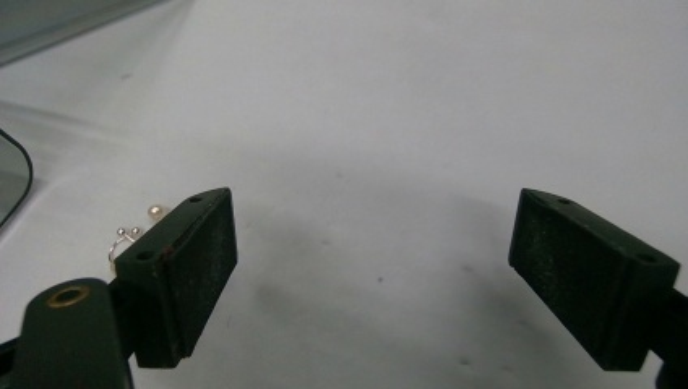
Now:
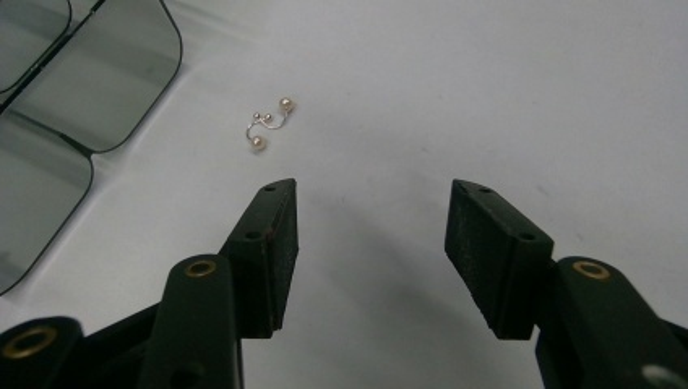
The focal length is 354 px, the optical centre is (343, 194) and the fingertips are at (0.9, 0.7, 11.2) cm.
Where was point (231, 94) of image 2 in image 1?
[93, 209]
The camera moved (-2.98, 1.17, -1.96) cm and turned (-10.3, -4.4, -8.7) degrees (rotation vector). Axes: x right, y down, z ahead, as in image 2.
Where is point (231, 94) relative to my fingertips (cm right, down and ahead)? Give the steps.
In image 1: (93, 209)
Lens distortion: small
Corrected for the turn = (93, 209) rotated by (10.3, 4.4, 8.7) degrees = (133, 111)
Disparity in x = 133 - 231 = -98 px
Pixels from centre = 133 - 343 = -210 px
Depth = (focal length * move right - pixels from centre * move ahead) / disparity = (354 * (-2.98) - (-210) * (-1.96)) / (-98) = (-1054.92 - 411.6) / (-98) = -1466.52 / (-98) = 15.0 cm
Right of the camera = (x - centre x) * depth / focal length = (231 - 343) * 15.0 / 354 = -4.7 cm
Down from the camera = (y - centre y) * depth / focal length = (94 - 194) * 15.0 / 354 = -4.2 cm
From the fingertips = (right, down, depth) - fingertips = (-4.7, -4.2, 15.0) - (0.9, 0.7, 11.2) = (-5.6, -4.9, 3.8) cm
Between the fingers? no
